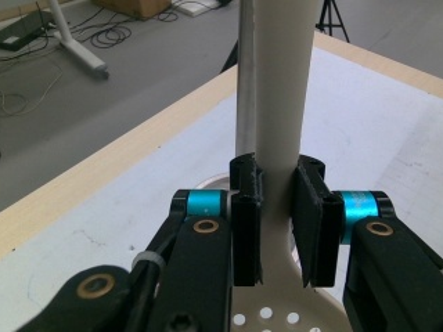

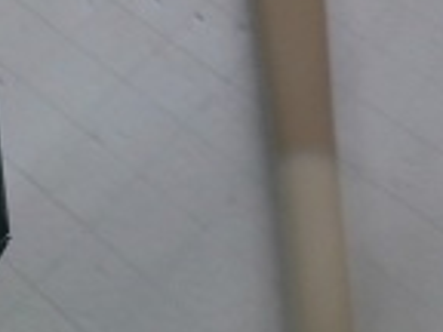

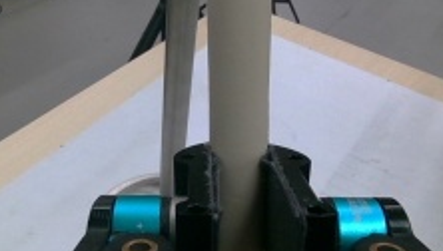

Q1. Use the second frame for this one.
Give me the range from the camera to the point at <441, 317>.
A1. ~17.3 cm

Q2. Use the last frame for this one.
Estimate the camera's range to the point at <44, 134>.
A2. ~49.0 cm

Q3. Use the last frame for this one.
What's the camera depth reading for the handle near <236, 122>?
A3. ~9.8 cm

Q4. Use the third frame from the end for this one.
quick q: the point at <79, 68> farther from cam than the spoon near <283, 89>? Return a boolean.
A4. true

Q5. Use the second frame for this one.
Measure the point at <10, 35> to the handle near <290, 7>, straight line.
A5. ~8.7 cm

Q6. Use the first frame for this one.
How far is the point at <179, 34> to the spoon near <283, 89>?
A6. ~206.6 cm

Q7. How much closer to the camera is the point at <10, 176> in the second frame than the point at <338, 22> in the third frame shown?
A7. 206.4 cm

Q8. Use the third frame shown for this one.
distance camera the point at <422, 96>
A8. ~64.1 cm

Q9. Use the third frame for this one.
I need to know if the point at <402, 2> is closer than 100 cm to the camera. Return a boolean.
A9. false

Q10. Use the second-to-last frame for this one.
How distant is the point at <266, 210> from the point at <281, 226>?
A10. ~0.6 cm

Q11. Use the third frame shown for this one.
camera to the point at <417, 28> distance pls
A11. ~230.4 cm

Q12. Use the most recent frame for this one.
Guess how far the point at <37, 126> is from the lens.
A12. ~50.2 cm

